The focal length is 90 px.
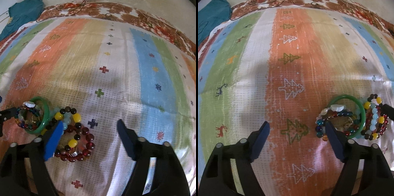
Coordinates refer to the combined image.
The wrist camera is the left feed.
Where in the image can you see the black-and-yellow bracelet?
(67, 116)

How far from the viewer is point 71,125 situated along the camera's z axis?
0.466 feet

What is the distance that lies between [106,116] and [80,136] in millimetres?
54

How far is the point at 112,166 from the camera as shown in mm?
119

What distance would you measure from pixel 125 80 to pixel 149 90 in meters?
0.063

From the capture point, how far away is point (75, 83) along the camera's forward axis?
176 millimetres

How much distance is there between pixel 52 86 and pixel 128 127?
0.164 m

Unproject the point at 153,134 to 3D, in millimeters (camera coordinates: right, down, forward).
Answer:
(109, 69, 147)

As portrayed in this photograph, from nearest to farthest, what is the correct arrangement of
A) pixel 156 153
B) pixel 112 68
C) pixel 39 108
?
pixel 156 153 → pixel 39 108 → pixel 112 68

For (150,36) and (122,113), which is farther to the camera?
(150,36)

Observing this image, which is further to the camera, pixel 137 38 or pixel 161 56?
pixel 137 38

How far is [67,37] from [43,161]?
325mm

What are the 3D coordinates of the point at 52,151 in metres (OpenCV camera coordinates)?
(-0.042, 0.051, 0.069)

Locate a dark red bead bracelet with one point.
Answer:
[88, 144]

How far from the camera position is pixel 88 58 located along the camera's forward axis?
0.207 m

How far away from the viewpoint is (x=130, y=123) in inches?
6.03

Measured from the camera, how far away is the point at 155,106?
0.561ft

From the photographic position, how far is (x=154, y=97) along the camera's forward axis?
180 millimetres

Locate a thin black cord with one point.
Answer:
(67, 10)

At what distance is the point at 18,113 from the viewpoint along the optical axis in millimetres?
137
